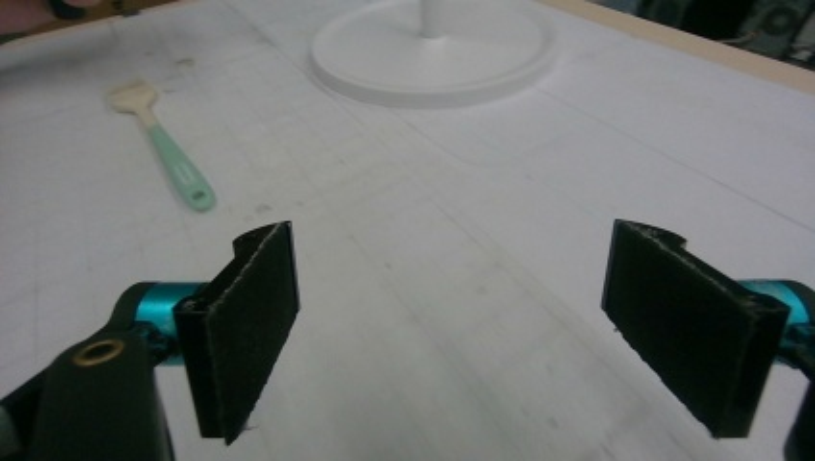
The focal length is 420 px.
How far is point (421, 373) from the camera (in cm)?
15.9
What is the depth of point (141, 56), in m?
0.40
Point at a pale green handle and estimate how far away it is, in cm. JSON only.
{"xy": [187, 179], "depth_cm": 25.0}
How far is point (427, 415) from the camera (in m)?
0.15
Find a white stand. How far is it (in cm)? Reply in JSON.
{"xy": [429, 52], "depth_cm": 33.5}
